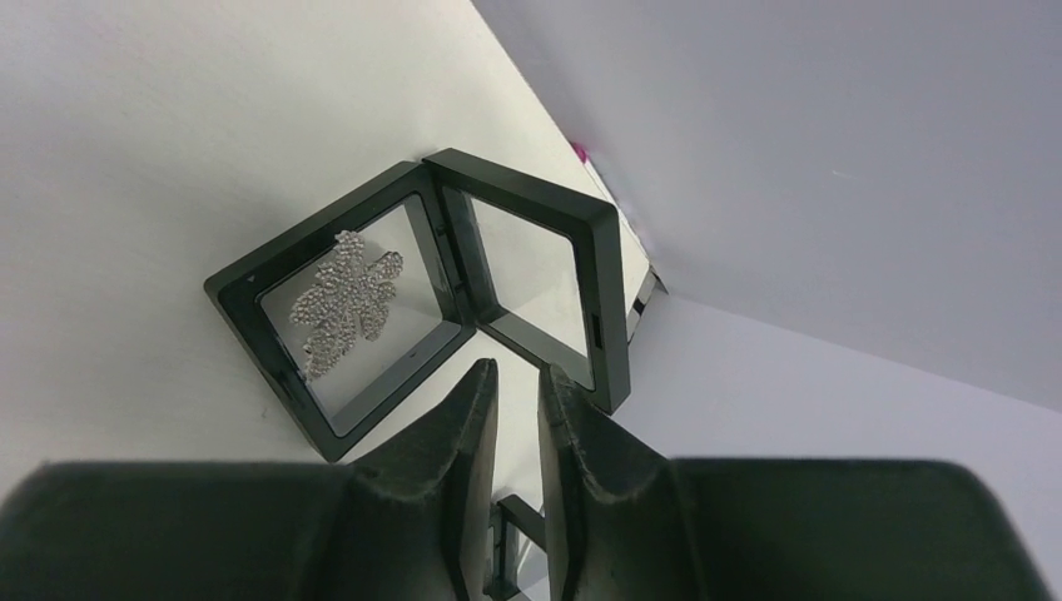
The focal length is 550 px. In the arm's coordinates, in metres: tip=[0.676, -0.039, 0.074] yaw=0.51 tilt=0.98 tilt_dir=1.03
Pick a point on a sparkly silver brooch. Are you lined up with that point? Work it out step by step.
Sparkly silver brooch: at (341, 306)
Where the gripper would land if it went straight down: (396, 315)
Gap right in the image ≈ -0.021 m
Gap up in the image ≈ 0.012 m
Image right, in the arm's axes = (cos(yaw), sin(yaw)) = (cos(0.51), sin(0.51)) = (0.873, 0.488)
Image up, in the arm's axes = (-sin(yaw), cos(yaw)) = (-0.488, 0.873)
Move = gap right · image right + gap up · image up = -0.021 · (0.873, 0.488) + 0.012 · (-0.488, 0.873) = (-0.024, 0.000) m
New position = tip + move = (0.676, -0.039) + (-0.024, 0.000) = (0.652, -0.039) m
Distance to move = √((-0.024)² + 0.000²) = 0.024 m
Lined up (within 0.02 m)? 0.024 ≥ 0.02, so no
